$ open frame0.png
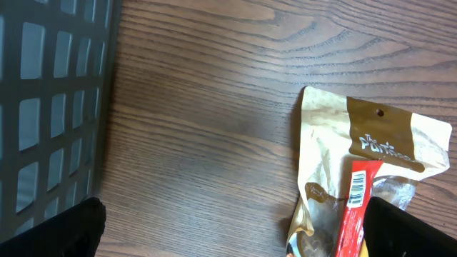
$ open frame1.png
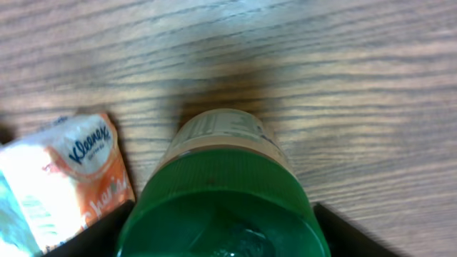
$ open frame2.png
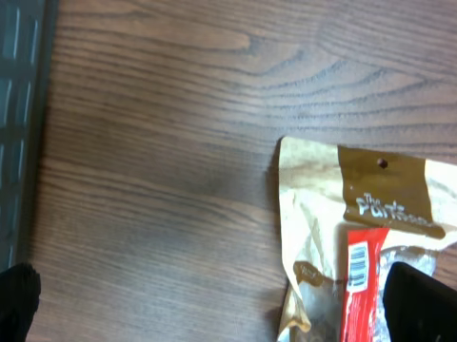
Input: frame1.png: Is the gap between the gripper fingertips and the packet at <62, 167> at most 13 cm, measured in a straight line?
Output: Yes.
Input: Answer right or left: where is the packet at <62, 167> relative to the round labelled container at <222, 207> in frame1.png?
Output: Left.
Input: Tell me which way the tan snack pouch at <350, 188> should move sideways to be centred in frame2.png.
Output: Left.
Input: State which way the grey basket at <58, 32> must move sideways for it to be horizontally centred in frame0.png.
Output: Right.
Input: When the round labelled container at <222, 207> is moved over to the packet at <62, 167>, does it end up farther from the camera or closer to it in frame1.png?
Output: Farther.
